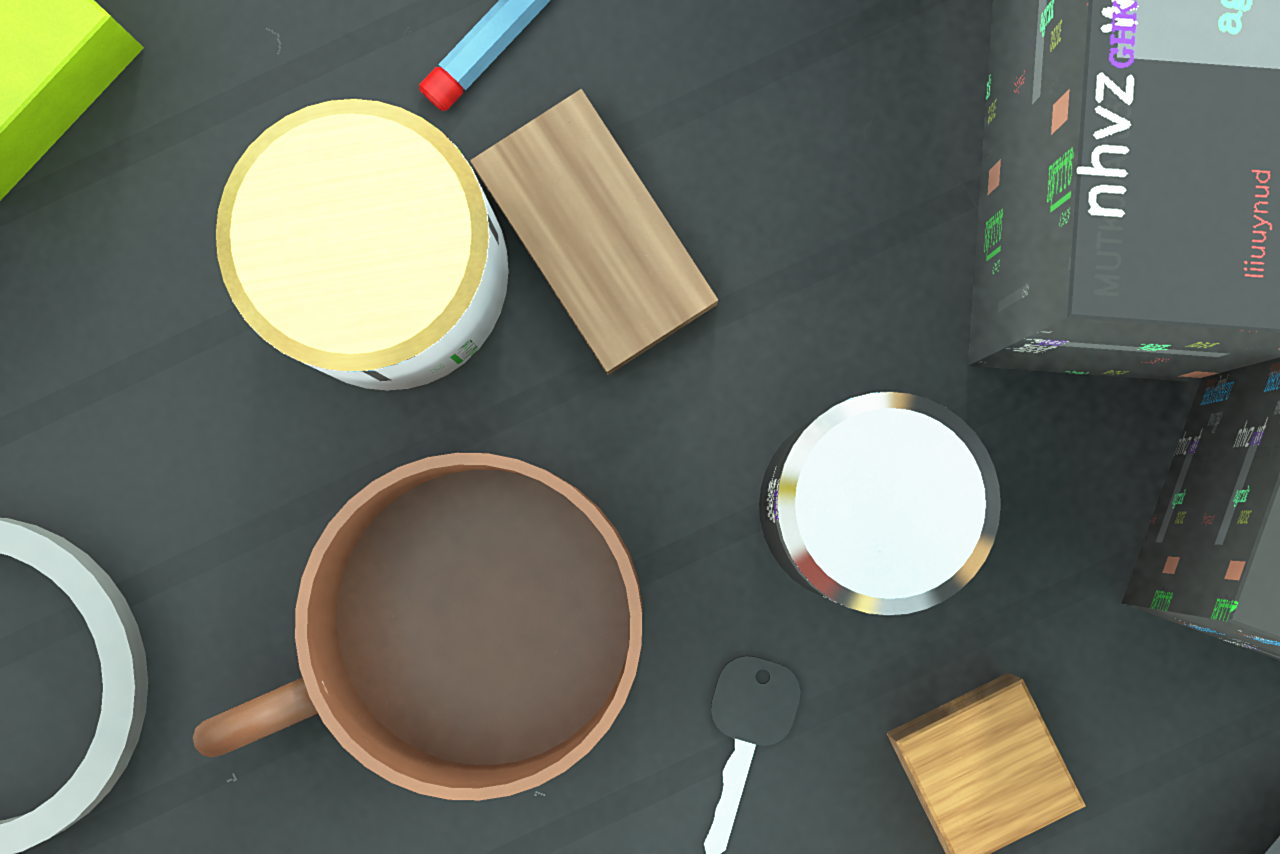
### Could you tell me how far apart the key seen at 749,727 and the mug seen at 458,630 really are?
8.4 cm

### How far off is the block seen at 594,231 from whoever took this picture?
89.7 cm

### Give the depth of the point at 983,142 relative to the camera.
91.6 cm

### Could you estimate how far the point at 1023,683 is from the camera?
87.7 cm

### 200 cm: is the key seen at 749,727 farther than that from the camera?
no

